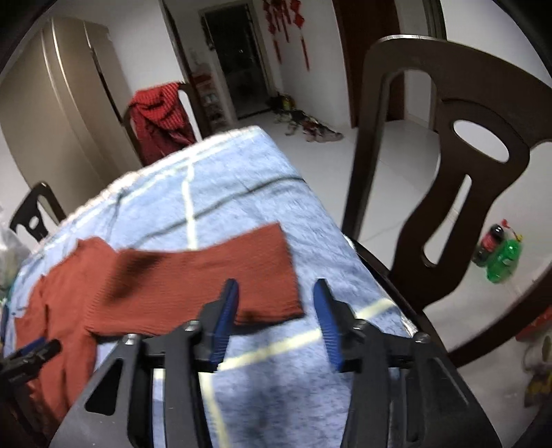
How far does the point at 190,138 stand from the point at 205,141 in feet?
2.10

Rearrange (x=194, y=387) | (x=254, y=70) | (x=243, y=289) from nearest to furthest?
(x=194, y=387) < (x=243, y=289) < (x=254, y=70)

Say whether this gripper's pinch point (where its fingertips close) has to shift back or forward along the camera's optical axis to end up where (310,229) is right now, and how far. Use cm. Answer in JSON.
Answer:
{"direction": "forward", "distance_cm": 5.0}

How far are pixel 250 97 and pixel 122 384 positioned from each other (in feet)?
12.01

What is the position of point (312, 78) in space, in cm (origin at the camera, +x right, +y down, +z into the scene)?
(42.7, -168.7, 186.2)

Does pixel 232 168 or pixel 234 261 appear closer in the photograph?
pixel 234 261

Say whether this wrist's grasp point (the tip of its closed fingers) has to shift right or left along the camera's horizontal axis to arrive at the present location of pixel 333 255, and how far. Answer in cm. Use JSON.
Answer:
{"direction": "right", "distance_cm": 4.4}

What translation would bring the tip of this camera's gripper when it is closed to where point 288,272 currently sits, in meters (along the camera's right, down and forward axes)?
(0.010, -0.007, 0.023)

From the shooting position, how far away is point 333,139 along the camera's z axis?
1.83 metres

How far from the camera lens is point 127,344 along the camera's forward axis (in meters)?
0.06

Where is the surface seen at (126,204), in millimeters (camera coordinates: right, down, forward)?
(-261, -49, 308)

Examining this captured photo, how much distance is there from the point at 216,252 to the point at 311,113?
2641 mm

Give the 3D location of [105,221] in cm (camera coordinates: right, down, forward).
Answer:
(-29.3, -1.8, 28.6)

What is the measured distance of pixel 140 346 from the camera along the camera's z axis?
0.06 m

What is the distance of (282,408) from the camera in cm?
9.3

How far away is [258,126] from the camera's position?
2.48 meters

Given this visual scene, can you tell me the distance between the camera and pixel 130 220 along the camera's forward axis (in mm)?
272

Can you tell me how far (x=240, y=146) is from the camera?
0.31 m

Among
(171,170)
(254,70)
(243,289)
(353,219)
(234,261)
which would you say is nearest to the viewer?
(243,289)

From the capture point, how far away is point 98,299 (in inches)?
6.12

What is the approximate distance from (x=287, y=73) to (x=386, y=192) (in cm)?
216.3

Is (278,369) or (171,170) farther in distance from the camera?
(171,170)

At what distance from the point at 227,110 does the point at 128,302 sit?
3.08 meters

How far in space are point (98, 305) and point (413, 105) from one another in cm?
294.2

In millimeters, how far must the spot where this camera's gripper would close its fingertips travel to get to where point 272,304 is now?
15

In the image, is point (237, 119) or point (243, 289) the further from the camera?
point (237, 119)

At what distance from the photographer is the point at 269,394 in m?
0.10
